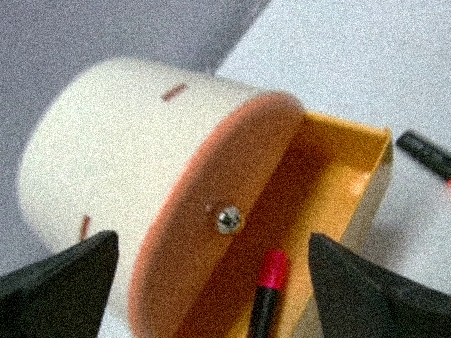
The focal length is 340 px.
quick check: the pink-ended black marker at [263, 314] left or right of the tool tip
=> right
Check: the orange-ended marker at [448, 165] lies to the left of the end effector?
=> nope
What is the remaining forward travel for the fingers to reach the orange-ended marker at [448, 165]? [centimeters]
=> 18.1
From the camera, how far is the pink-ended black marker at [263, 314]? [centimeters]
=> 29.2
